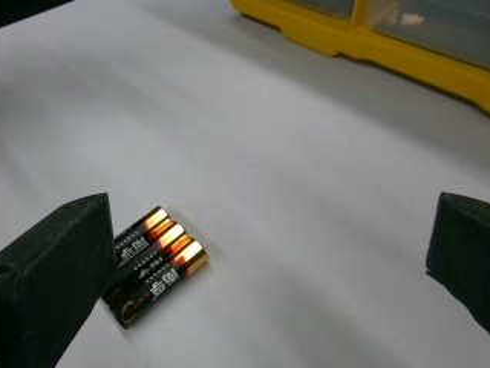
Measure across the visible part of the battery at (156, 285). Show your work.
Real size ≈ 5.0 cm
Edge pixels: (116, 319), (202, 248)
Size in the image = sqrt((202 - 116)^2 + (319 - 248)^2) = 112 px
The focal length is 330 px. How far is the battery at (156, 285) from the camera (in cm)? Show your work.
Depth = focal length * real size / size in the image = 330 * 5.0 / 112 = 14.7 cm
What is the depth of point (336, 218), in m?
0.177
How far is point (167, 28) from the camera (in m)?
0.333
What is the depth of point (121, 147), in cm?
22.8
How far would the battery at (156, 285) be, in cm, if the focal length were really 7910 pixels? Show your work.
Depth = focal length * real size / size in the image = 7910 * 5.0 / 112 = 353.1 cm
